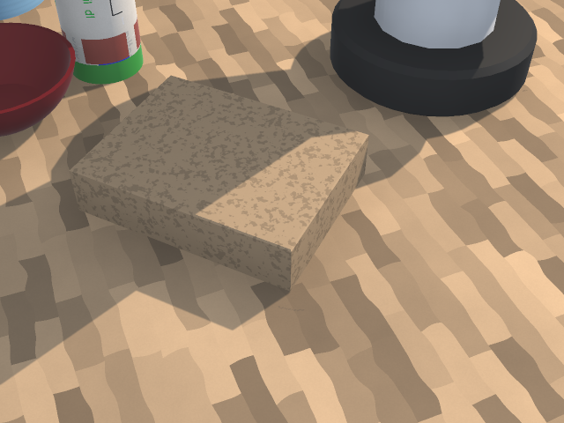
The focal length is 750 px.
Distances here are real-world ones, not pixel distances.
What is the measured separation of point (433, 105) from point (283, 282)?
17.0 cm

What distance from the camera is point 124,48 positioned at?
1.631 feet

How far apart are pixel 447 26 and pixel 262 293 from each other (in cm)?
21.3

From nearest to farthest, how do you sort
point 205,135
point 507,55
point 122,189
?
point 122,189 → point 205,135 → point 507,55

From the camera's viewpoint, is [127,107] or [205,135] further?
[127,107]

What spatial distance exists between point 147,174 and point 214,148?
40 millimetres

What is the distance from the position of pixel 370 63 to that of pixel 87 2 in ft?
0.592

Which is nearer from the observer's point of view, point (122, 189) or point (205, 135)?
point (122, 189)

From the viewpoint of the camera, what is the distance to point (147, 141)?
1.362ft

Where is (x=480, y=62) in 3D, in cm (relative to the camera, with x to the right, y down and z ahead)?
(12.4, -9.3, 46.6)

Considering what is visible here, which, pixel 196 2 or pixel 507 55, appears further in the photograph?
pixel 196 2

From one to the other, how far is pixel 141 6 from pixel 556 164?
0.332 metres

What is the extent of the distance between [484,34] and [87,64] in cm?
26.1

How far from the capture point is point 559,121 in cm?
48.1

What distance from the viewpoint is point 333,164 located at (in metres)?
0.402

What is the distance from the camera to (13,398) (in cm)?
33.3

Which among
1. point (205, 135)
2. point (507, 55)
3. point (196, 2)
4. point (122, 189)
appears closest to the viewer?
point (122, 189)

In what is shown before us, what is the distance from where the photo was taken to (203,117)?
431mm

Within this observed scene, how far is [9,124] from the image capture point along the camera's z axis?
1.436 feet

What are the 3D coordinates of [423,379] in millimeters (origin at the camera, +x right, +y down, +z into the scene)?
(65, 77, 342)

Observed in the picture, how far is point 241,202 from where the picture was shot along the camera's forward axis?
380 mm

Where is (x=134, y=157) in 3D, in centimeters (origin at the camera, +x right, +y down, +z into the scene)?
(-8.0, -2.9, 40.5)

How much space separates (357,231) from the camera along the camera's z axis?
40.9cm
